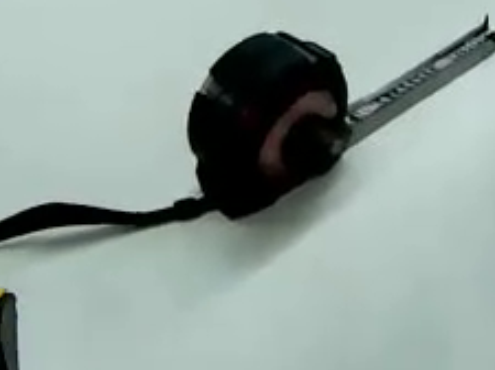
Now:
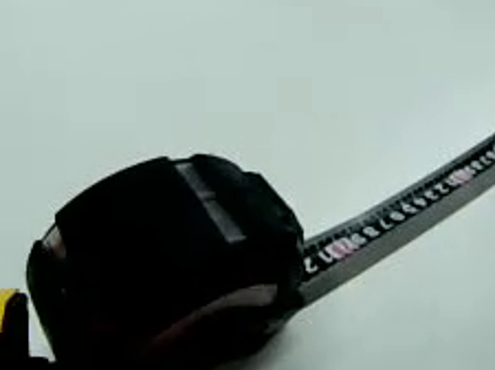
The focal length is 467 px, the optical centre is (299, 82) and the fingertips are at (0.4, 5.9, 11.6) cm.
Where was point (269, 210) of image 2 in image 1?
[324, 53]
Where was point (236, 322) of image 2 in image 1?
[316, 129]
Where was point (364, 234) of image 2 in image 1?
[380, 101]
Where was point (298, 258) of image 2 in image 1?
[345, 93]
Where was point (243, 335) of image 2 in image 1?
[320, 147]
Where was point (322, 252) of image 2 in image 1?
[354, 112]
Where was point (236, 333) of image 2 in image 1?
[317, 144]
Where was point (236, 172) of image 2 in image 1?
[300, 39]
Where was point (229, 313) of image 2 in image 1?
[312, 119]
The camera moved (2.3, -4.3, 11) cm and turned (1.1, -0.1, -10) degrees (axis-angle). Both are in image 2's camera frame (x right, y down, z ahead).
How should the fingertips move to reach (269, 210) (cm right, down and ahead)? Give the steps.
Same point in image 1: (324, 53)
Lens distortion: small
Corrected for the turn = (324, 53) rotated by (-1.1, 0.1, 10) degrees = (329, 67)
Disparity in y = 67 − 210 = -143 px
Pixels from centre = 67 − 82 = -15 px
Depth = (focal length × move down − pixels from centre × move ahead) ÷ disparity = (467 × (-4.3) − (-15) × 11) ÷ (-143) = (-2008.1 − (-165)) ÷ (-143) = -1843.1 ÷ (-143) = 12.9 cm
Right of the camera = (x − centre x) × depth ÷ focal length = (269 − 299) × 12.9 ÷ 467 = -0.8 cm
Down from the camera = (y − centre y) × depth ÷ focal length = (210 − 82) × 12.9 ÷ 467 = 3.5 cm
From the fingertips = (right, down, depth) − fingertips = (-0.8, 3.5, 12.9) − (0.4, 5.9, 11.6) = (-1.2, -2.4, 1.3) cm
Between the fingers? no
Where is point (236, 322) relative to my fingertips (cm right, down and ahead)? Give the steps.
Same point in image 1: (316, 129)
Lens distortion: too large to triangulate
Depth ≈ 12.7 cm
Right of the camera ≈ -1.9 cm
Down from the camera ≈ 7.2 cm
From the fingertips = (right, down, depth) − fingertips = (-1.9, 7.2, 12.7) − (0.4, 5.9, 11.6) = (-2.3, 1.3, 1.1) cm
Between the fingers? maybe
